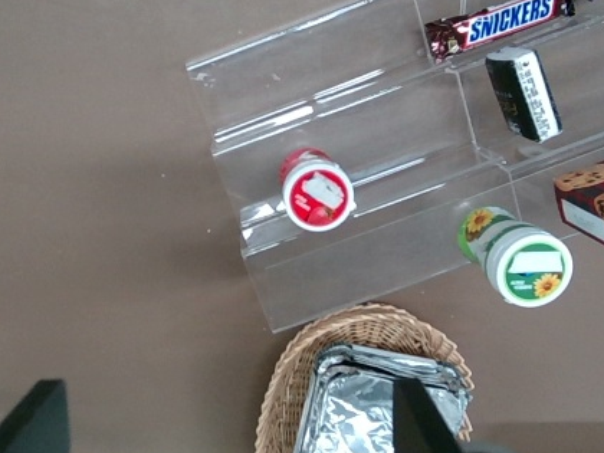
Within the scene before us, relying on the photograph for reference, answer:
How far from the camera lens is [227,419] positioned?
0.674m

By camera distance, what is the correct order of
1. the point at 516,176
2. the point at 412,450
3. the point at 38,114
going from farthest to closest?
the point at 38,114 > the point at 516,176 > the point at 412,450

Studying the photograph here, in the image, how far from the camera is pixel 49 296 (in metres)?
0.613

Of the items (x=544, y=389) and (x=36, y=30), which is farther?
(x=544, y=389)

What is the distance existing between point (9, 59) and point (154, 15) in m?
0.148

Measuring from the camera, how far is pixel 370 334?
2.102ft

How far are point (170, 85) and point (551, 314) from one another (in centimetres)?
48.2

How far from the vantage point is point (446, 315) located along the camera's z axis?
65.3 cm

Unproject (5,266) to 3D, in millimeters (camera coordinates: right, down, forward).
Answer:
(-316, 43, 599)

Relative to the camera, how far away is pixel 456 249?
50.7 centimetres

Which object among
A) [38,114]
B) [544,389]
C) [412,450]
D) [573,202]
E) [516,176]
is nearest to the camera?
[412,450]

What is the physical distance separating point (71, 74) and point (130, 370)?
32.9 centimetres

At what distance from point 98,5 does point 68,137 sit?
0.439 ft

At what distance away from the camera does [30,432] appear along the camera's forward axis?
118 mm

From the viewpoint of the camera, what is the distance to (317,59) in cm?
55.1

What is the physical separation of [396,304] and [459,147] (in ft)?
0.605

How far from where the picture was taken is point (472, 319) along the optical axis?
65.7 centimetres

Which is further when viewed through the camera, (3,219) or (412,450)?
(3,219)

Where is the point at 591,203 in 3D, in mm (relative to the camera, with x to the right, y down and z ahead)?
(205, -17, 418)

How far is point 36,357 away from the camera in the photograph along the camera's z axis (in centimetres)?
63.4

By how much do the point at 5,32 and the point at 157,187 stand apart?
0.679 feet

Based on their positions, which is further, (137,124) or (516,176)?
(137,124)

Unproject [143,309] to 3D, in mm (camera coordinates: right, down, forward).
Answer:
(-174, 91, 624)
